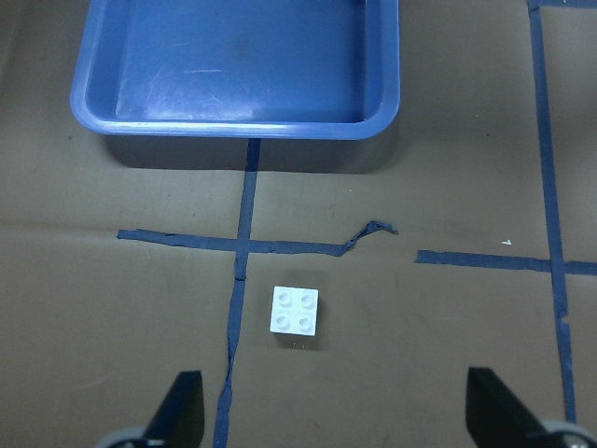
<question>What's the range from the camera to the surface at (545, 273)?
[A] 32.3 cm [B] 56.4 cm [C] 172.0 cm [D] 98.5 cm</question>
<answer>[A]</answer>
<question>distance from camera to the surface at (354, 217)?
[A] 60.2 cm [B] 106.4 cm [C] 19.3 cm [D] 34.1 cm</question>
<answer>[D]</answer>
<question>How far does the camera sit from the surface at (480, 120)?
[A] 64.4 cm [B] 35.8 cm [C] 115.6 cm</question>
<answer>[B]</answer>
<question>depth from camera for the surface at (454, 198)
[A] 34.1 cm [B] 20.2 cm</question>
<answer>[A]</answer>
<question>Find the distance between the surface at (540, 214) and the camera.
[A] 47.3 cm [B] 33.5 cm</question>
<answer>[B]</answer>
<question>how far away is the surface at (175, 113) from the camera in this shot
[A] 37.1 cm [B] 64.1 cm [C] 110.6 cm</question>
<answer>[A]</answer>
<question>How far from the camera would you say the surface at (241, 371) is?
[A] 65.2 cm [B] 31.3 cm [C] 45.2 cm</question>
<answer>[B]</answer>
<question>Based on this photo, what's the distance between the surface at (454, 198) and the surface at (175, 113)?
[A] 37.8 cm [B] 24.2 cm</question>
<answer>[B]</answer>
